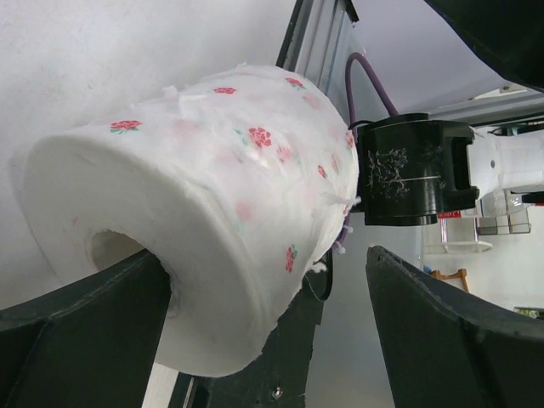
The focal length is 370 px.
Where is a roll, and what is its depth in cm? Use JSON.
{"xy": [207, 178], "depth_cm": 11.0}
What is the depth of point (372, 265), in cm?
13.4
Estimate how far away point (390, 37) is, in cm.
54.1
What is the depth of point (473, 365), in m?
0.062
